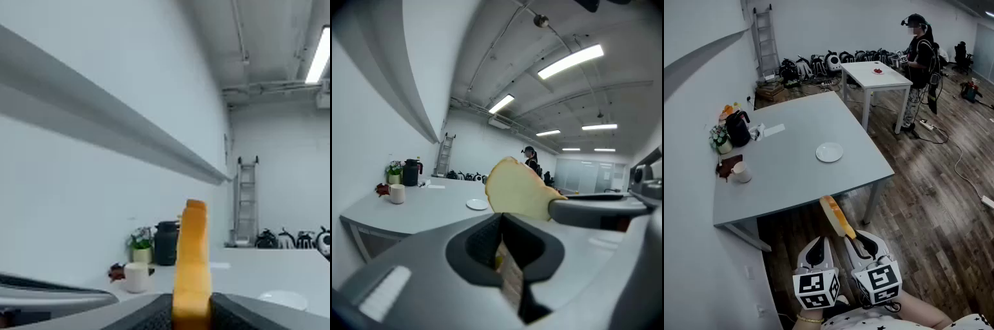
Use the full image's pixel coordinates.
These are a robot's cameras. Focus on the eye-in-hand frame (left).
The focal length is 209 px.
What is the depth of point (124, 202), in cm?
100.2
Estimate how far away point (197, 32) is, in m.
2.014
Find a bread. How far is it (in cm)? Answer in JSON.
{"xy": [191, 270], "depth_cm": 11.1}
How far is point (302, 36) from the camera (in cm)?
219.4
